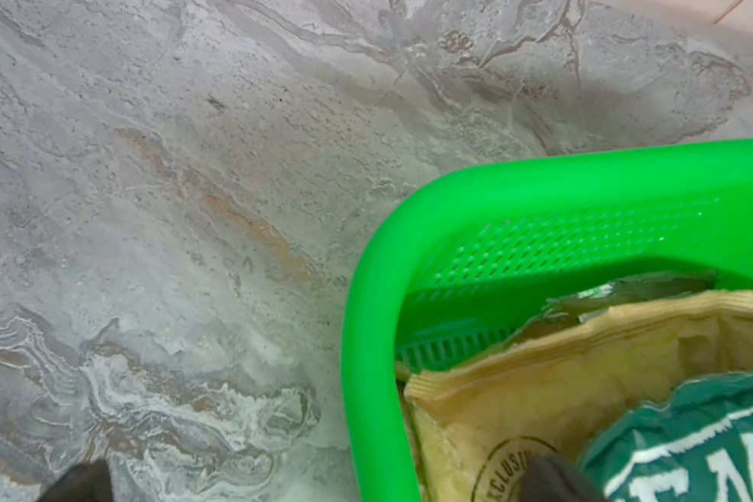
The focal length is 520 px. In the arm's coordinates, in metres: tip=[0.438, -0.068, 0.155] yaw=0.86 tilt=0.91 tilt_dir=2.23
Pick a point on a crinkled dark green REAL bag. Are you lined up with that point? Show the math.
Crinkled dark green REAL bag: pixel (715, 470)
Spot straight below the gripper: (238, 451)
Offset right in the image: about 0.170 m
Offset up in the image: about -0.006 m
Image right, in the arm's axes = (cos(yaw), sin(yaw)) = (cos(0.86), sin(0.86)) = (0.652, 0.758)
Image up, in the arm's axes = (-sin(yaw), cos(yaw)) = (-0.758, 0.652)
Move = offset right * image right + offset up * image up = 0.170 * (0.652, 0.758) + (-0.006) * (-0.758, 0.652) = (0.115, 0.125) m
New position = tip + move = (0.438, -0.068) + (0.115, 0.125) = (0.553, 0.057) m
Distance to move = sqrt(0.115^2 + 0.125^2) = 0.170 m
Lined up (within 0.02 m)? 0.170 >= 0.02, so no
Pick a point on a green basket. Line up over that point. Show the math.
Green basket: pixel (516, 234)
Spot straight below the gripper: (238, 451)
Offset right in the image: about 0.098 m
Offset up in the image: about 0.074 m
Image right, in the arm's axes = (cos(yaw), sin(yaw)) = (cos(0.86), sin(0.86)) = (0.652, 0.758)
Image up, in the arm's axes = (-sin(yaw), cos(yaw)) = (-0.758, 0.652)
Move = offset right * image right + offset up * image up = 0.098 * (0.652, 0.758) + 0.074 * (-0.758, 0.652) = (0.008, 0.123) m
New position = tip + move = (0.438, -0.068) + (0.008, 0.123) = (0.446, 0.055) m
Distance to move = sqrt(0.008^2 + 0.123^2) = 0.123 m
Lined up already (within 0.02 m)? 0.123 >= 0.02, so no
